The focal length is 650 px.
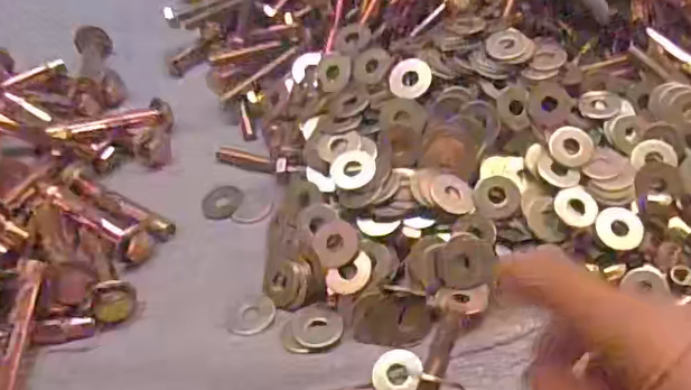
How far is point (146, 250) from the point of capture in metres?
0.327

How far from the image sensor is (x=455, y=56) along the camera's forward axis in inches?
12.53

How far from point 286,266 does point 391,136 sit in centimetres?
7.6

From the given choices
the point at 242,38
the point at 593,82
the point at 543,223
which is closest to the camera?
the point at 543,223

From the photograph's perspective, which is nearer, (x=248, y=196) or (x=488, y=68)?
(x=488, y=68)

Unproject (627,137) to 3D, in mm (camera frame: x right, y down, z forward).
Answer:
(136, -28, 299)

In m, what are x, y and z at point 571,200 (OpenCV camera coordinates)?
(0.102, 0.002, 0.283)

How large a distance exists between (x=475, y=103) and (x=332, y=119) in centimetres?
7.0

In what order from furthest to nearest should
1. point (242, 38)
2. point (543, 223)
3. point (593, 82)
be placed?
point (242, 38), point (593, 82), point (543, 223)

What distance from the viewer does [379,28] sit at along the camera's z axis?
35.7cm

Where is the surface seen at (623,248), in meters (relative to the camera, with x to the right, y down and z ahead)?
(0.122, 0.023, 0.272)

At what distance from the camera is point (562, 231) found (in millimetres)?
284

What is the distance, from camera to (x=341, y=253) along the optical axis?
29.2cm

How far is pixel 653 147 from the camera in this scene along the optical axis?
0.953 ft

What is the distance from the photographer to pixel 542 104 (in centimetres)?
30.5

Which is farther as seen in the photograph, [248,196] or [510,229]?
[248,196]

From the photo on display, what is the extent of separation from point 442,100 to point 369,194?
0.188 ft

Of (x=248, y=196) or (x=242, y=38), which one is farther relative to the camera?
(x=242, y=38)

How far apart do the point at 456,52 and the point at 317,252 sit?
0.120m

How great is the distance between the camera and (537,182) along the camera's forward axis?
29.3 centimetres

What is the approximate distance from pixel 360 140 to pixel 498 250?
0.083 m

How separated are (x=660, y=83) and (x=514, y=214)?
103mm

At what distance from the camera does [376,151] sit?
0.996 feet
